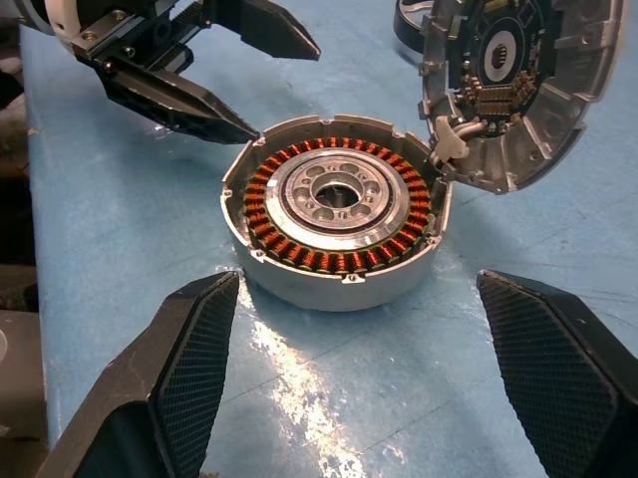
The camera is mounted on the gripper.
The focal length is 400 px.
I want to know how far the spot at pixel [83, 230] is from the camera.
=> I'd estimate 0.200 meters.
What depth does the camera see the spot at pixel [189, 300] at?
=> The spot at pixel [189, 300] sits about 0.078 meters away.
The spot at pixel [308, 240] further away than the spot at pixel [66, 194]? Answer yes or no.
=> no
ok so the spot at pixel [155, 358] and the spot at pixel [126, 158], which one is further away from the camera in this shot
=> It would be the spot at pixel [126, 158].
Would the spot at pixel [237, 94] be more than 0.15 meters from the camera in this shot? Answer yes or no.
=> yes
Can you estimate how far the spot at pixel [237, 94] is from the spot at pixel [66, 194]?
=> Roughly 0.122 meters in a straight line.
